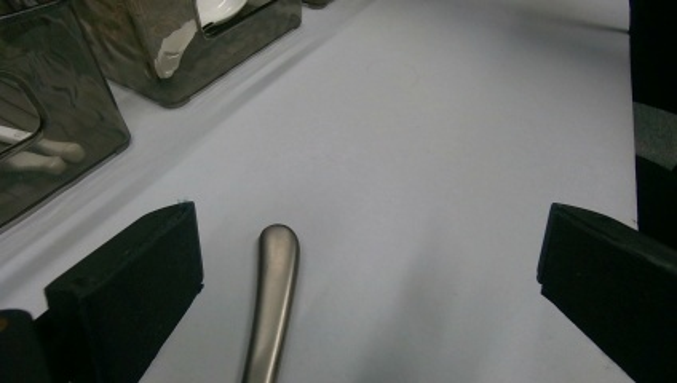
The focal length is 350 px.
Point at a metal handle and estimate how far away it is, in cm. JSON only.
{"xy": [273, 294], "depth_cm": 14.2}
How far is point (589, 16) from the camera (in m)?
0.361
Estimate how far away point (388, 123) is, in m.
0.225
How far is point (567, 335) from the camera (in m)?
0.145
